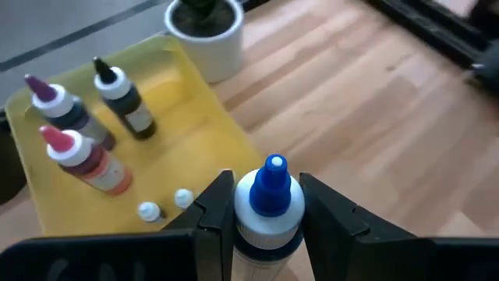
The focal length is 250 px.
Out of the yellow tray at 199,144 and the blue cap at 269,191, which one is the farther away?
yellow tray
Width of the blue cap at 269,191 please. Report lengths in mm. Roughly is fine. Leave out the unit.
12
